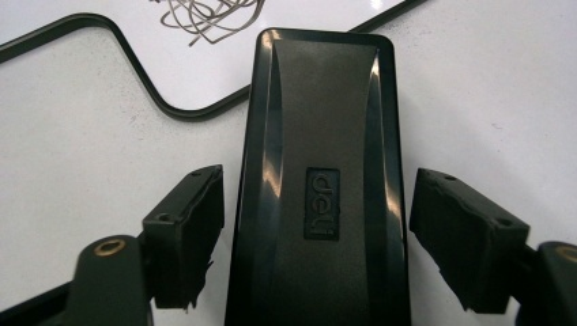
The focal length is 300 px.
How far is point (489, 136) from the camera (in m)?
0.125
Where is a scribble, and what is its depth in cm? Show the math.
Location: (203, 16)
Edges: (161, 23), (252, 23)
Apparent size = 252 - 161 = 91 px
True size: about 4.4 cm
Depth = focal length * true size / apparent size = 300 * 4.4 / 91 = 14.5 cm
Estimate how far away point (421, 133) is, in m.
0.125
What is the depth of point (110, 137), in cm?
12.5
